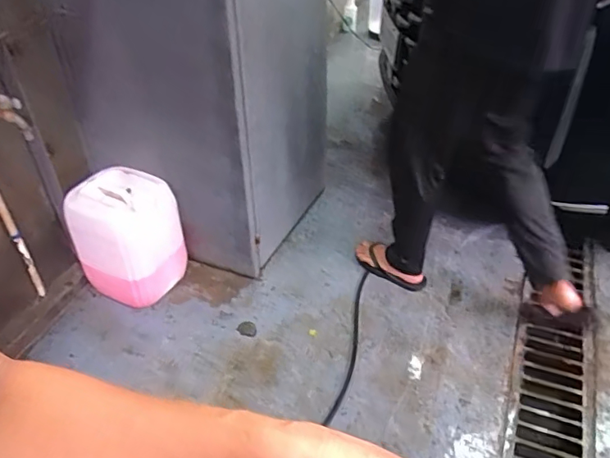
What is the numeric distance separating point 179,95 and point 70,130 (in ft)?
1.22

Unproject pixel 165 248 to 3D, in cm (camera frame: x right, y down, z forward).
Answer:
(-41.7, 5.7, 155.7)

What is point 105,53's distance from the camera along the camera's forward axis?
1.30 meters

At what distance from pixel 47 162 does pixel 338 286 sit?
932 millimetres

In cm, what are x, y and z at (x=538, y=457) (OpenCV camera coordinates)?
(58.1, 56.9, 130.2)

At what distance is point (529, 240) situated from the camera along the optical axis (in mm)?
1459

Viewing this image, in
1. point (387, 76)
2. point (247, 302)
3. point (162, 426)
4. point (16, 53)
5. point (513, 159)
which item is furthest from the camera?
point (387, 76)

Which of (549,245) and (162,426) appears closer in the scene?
(162,426)

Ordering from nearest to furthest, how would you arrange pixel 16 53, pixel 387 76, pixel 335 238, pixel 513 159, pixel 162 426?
pixel 162 426
pixel 16 53
pixel 513 159
pixel 335 238
pixel 387 76

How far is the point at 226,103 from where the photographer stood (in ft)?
4.24

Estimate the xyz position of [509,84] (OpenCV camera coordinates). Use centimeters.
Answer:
(55.9, -39.3, 142.8)

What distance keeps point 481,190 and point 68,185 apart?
1252 mm

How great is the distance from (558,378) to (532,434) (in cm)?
19.2

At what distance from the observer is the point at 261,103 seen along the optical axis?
4.713 feet

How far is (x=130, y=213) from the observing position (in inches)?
58.90

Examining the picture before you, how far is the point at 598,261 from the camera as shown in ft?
5.89

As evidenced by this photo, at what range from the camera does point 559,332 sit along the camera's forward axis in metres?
1.57

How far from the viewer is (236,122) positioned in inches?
52.09

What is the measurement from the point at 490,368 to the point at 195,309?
0.89 meters

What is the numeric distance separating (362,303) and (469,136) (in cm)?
59.5

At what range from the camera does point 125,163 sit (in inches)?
59.45

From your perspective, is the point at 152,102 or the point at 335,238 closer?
the point at 152,102

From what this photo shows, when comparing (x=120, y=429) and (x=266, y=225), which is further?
(x=266, y=225)
